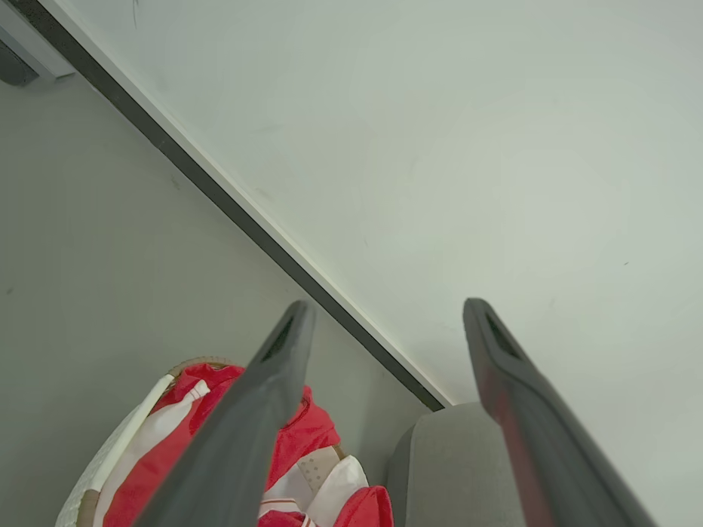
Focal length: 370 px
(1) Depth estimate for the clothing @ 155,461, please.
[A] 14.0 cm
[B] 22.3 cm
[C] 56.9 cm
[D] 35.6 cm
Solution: D
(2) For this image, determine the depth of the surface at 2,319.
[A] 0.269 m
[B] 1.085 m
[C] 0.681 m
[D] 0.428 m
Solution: D
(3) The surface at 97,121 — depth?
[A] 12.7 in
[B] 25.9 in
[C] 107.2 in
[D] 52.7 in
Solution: B
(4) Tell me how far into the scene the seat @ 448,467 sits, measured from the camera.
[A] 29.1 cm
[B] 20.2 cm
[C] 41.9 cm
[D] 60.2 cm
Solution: D
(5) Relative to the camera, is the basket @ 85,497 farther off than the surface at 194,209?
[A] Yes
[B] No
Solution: B
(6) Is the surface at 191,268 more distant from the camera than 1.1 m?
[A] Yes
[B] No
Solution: B
